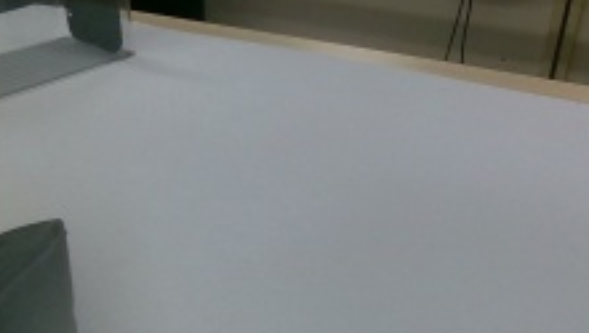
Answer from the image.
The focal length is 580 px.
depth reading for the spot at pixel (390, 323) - 217 mm.
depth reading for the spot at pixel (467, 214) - 285 mm.
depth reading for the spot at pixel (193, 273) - 245 mm.
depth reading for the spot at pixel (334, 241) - 266 mm.
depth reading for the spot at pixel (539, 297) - 230 mm.
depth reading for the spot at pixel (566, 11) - 1426 mm.
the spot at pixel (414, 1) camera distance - 1584 mm.
